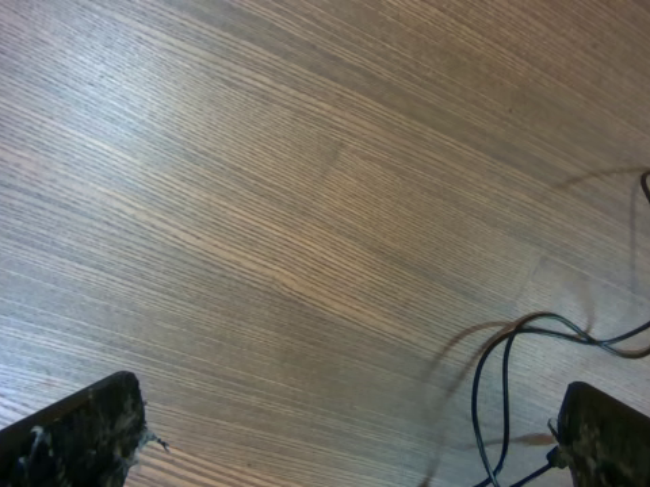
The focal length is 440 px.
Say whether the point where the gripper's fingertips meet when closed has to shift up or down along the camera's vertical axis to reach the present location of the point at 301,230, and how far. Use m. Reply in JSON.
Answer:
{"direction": "up", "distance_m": 0.042}

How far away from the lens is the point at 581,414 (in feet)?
0.274

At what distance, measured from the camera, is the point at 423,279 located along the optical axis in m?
0.294

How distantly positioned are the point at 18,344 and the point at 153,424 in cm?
9.1

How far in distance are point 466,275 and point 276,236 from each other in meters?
0.132

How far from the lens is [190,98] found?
0.849 ft

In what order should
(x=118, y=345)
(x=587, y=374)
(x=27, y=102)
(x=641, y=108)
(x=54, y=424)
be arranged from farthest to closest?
1. (x=587, y=374)
2. (x=641, y=108)
3. (x=118, y=345)
4. (x=27, y=102)
5. (x=54, y=424)

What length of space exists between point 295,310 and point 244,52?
15.9 centimetres

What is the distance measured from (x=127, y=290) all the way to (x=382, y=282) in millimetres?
156

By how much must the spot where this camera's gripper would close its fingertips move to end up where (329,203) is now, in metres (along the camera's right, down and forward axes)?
(-0.003, -0.059, 0.183)

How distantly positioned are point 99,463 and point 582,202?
0.322m

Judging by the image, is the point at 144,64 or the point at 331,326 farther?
the point at 331,326

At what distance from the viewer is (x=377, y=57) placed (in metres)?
0.269

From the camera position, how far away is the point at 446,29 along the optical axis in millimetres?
272

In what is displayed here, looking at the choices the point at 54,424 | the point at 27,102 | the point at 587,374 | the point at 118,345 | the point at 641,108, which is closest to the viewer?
the point at 54,424

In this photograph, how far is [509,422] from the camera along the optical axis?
1.050ft

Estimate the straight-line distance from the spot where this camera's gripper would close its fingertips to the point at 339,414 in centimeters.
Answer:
22.1

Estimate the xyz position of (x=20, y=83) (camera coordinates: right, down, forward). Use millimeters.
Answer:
(-162, -86, 247)

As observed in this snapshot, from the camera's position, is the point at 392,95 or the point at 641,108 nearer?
the point at 392,95

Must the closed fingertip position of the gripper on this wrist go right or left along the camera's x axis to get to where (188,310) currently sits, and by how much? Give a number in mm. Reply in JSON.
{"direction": "left", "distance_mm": 89}

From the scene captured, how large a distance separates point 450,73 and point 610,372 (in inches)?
10.22

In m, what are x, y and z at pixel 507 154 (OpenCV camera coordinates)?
(0.124, -0.060, 0.289)

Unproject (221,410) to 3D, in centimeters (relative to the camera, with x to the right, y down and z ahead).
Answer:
(-6.6, 10.8, 28.8)

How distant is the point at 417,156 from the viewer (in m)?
0.281

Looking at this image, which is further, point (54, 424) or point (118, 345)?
point (118, 345)

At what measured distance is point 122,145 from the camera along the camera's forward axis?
0.258m

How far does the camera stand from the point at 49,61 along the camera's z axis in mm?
247
